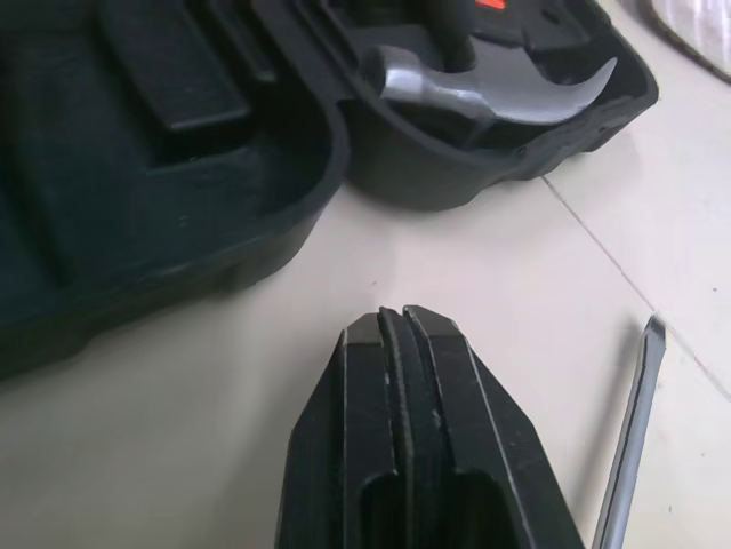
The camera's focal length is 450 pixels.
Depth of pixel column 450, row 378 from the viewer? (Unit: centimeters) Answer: 6.6 cm from the camera.
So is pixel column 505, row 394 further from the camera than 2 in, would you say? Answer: yep
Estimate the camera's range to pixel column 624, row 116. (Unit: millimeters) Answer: Looks like 169 mm.
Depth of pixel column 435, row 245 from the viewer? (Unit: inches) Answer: About 6.1 in from the camera.
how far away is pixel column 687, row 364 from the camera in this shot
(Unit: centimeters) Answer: The camera is 17.8 cm from pixel column 687, row 364.
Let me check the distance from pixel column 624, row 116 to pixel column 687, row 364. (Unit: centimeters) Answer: Estimated: 10.1 cm.
